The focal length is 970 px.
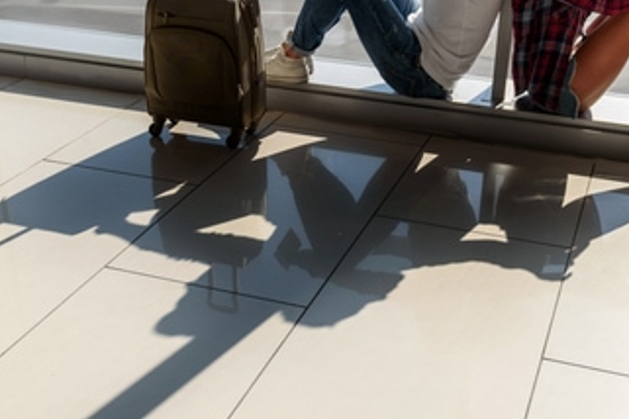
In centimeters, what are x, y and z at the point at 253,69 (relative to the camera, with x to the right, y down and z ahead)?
(-19, -44, 306)

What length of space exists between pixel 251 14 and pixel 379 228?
0.83 meters

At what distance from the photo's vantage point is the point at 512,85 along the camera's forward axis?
3.27 meters

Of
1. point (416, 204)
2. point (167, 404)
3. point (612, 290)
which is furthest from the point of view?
point (416, 204)

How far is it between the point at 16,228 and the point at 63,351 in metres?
0.64

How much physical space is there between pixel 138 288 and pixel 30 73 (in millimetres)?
1693

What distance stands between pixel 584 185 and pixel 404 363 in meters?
1.12

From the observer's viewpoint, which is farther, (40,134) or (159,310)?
(40,134)

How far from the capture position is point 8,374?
2032mm

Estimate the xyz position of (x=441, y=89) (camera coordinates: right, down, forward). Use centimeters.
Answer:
(42, -40, 319)

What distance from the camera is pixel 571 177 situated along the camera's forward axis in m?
2.97

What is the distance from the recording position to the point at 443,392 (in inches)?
78.6

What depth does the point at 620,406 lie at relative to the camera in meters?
1.95

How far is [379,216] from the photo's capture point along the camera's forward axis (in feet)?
8.96

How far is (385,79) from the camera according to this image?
3.24 m

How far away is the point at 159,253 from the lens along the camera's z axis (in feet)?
8.28

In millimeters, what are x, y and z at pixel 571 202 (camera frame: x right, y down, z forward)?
(747, -20, 2817)

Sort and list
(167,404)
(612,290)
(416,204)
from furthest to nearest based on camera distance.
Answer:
(416,204) > (612,290) > (167,404)

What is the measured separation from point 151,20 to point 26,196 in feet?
2.21

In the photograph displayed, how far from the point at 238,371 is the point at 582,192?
4.34 feet

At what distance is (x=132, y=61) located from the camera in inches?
140

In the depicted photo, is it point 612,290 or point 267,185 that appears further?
point 267,185
